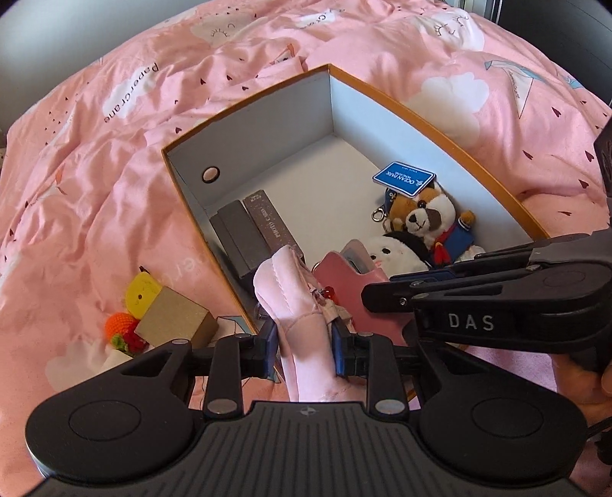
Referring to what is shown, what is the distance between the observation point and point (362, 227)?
12.51 inches

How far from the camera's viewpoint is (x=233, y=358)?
0.279 ft

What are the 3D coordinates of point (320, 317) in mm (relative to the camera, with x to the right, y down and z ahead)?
(7, 30, 138)

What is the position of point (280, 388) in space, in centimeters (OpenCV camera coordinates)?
(-2.6, 13.1, 26.0)

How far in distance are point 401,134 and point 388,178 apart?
5.0 cm

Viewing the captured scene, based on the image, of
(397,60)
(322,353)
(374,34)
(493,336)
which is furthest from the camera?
(374,34)

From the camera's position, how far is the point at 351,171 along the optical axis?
0.35 meters

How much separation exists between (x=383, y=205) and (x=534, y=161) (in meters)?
0.20

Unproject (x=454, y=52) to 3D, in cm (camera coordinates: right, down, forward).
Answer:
(27.2, -37.5, 37.5)

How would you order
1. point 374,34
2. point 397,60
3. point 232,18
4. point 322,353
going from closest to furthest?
point 322,353, point 397,60, point 374,34, point 232,18

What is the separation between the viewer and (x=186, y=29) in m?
0.53

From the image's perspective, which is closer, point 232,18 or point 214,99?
point 214,99

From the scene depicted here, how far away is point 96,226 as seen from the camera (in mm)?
316

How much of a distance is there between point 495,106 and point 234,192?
1.118ft

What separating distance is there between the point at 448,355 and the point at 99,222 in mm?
417

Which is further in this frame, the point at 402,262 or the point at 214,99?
the point at 214,99

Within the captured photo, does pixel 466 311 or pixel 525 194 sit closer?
pixel 466 311

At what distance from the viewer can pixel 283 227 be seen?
0.867 feet

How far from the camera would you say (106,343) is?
26.0 centimetres

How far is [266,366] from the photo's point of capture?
101mm

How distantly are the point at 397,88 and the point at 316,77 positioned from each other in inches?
4.53

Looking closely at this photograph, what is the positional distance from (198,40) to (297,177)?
56.6 cm

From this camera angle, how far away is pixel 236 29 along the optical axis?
615 mm
